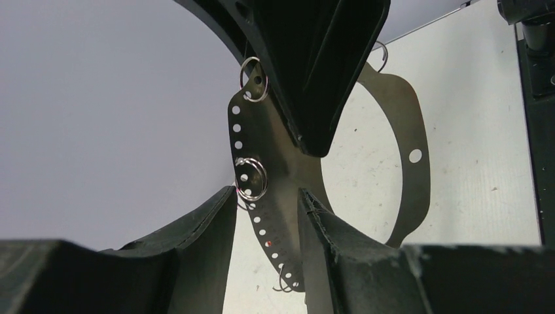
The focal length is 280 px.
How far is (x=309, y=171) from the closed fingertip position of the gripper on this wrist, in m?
0.031

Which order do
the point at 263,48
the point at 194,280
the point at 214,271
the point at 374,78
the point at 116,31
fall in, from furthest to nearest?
the point at 116,31 > the point at 374,78 > the point at 263,48 > the point at 214,271 > the point at 194,280

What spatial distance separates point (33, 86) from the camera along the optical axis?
1.955ft

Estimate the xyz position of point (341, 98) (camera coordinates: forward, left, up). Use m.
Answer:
(0.144, -0.033, 0.032)

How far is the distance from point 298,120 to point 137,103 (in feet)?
2.400

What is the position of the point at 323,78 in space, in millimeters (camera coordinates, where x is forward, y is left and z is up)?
(137, -23, 39)

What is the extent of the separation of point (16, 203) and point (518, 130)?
0.878 metres

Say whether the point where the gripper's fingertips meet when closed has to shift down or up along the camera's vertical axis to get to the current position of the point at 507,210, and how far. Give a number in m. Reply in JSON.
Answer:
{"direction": "down", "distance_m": 0.044}

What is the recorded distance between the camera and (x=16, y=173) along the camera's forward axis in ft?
1.838

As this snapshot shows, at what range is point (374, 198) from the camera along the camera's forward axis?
486mm

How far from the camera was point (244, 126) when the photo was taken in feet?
0.493

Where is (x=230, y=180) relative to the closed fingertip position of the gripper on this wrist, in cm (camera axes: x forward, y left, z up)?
(78.3, 14.5, -4.8)

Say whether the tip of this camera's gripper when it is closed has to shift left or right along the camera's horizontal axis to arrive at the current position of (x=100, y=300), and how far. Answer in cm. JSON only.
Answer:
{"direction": "left", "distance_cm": 2.1}

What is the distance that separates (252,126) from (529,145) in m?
0.404

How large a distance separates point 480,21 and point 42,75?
3.032 feet

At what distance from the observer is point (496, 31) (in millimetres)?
516

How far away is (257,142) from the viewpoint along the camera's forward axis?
0.505 feet

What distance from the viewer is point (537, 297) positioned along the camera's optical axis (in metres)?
0.030

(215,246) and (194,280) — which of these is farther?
(215,246)

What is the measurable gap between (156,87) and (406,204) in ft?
2.541

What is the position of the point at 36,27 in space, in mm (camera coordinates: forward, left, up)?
(614, 525, 291)

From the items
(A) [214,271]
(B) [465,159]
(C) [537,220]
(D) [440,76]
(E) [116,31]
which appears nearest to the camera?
(A) [214,271]

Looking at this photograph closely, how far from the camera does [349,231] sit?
0.088 m

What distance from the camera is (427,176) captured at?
183mm

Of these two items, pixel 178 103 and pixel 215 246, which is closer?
pixel 215 246

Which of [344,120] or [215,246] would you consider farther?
[344,120]

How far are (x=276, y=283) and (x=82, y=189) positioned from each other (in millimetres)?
485
